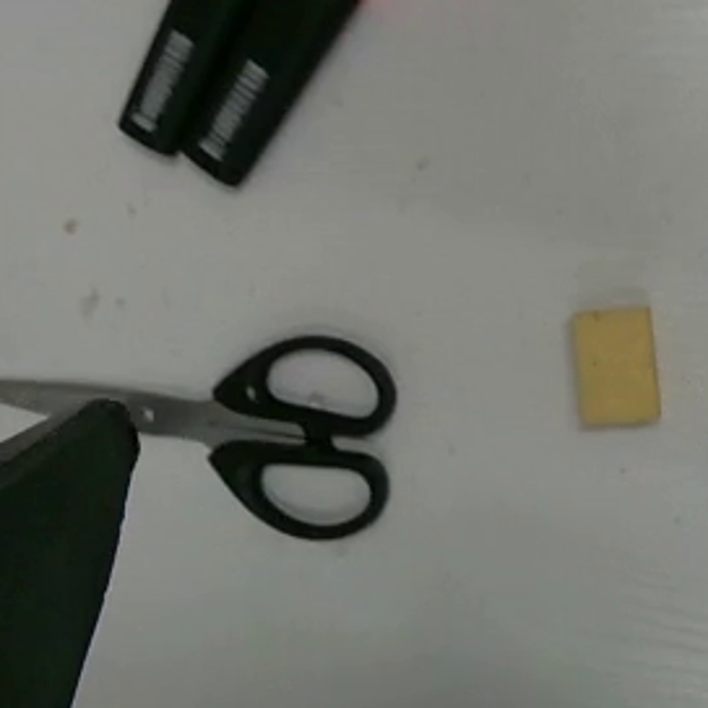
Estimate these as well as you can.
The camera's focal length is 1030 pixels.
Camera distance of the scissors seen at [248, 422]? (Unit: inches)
13.0
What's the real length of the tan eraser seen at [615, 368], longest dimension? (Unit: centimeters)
3.3
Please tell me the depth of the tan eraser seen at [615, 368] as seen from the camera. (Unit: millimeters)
293
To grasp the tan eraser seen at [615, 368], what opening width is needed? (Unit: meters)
0.023
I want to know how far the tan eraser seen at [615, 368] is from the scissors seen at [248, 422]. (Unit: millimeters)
120
